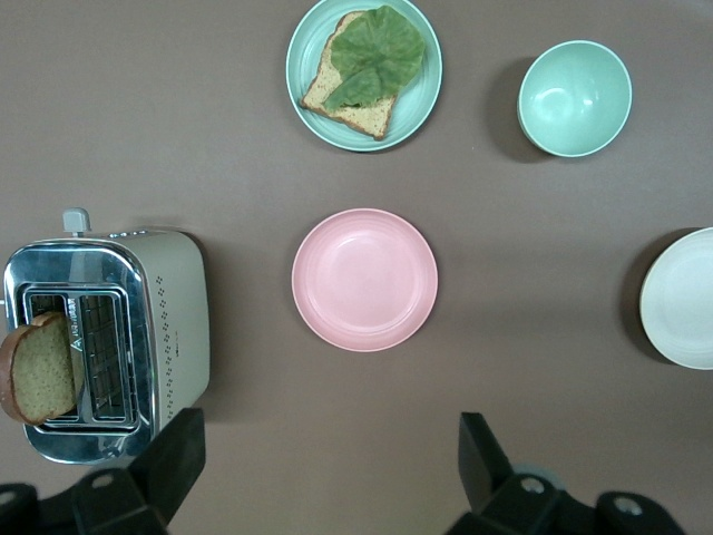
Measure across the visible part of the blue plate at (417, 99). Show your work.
Physical span ~ 19.8 cm
Edges: (286, 75), (441, 75)
Span in pixels = 441 - 286 = 155 px
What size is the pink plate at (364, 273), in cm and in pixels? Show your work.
Physical span ~ 19.7 cm
Edges: (292, 280), (437, 280)
Span in pixels = 437 - 292 = 145 px
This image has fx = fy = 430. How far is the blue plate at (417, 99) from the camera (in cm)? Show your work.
Depth = focal length * physical span / span in pixels = 430 * 19.8 / 155 = 54.9 cm
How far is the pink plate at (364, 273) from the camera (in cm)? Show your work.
Depth = focal length * physical span / span in pixels = 430 * 19.7 / 145 = 58.4 cm
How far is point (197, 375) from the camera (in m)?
0.568
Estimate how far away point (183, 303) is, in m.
0.524
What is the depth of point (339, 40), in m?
0.537
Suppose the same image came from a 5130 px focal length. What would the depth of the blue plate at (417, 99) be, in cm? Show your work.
Depth = focal length * physical span / span in pixels = 5130 * 19.8 / 155 = 655.3 cm
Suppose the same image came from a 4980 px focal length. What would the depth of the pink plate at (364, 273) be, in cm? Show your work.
Depth = focal length * physical span / span in pixels = 4980 * 19.7 / 145 = 676.6 cm
